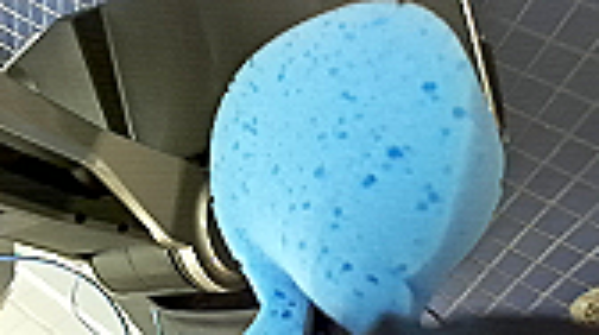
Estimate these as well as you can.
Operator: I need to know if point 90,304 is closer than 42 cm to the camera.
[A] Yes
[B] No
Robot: [B] No
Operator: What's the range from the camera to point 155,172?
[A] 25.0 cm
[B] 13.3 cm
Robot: [A] 25.0 cm
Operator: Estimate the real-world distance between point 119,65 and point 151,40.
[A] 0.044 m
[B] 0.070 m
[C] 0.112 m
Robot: [B] 0.070 m
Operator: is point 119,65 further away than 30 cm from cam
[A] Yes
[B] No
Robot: [A] Yes
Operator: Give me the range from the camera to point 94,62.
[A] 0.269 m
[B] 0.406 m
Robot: [B] 0.406 m
